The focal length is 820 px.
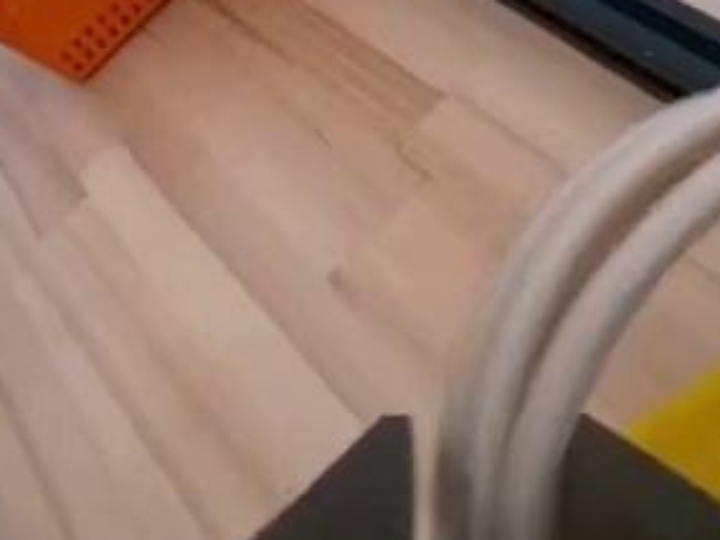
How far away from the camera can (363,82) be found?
29.7cm

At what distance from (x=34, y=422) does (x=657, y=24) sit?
0.242 meters

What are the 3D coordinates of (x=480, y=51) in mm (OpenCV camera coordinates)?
(41, -74, 281)

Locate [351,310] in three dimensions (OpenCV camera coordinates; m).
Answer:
(-0.002, 0.013, 0.255)

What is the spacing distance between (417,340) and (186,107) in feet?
0.490

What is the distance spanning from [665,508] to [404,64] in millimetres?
238

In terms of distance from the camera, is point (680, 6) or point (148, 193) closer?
point (680, 6)

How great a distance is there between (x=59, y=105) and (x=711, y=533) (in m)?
0.350

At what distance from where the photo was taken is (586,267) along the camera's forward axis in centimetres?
9.9

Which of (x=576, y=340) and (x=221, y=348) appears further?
(x=221, y=348)

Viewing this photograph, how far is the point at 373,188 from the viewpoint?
27.4cm

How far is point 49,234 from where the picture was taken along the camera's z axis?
0.330 metres

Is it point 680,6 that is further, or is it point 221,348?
point 221,348

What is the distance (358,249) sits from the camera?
10.44 inches

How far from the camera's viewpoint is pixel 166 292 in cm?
29.1

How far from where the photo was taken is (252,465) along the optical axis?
0.246 metres

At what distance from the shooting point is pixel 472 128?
0.879 ft
